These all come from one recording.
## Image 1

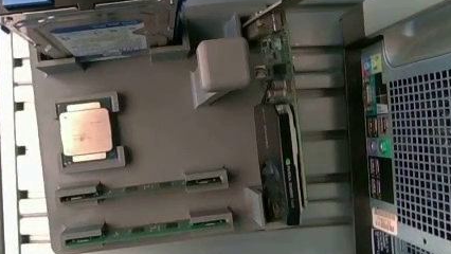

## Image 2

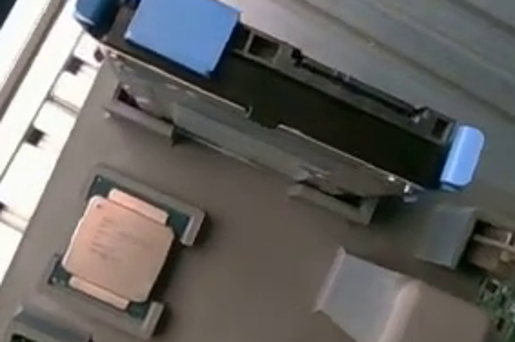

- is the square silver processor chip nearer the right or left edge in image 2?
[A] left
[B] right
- A
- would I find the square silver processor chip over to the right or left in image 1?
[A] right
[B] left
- B
